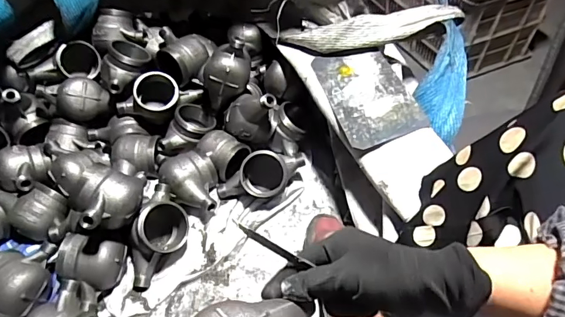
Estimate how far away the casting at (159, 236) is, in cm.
69.5
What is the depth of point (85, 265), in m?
0.62
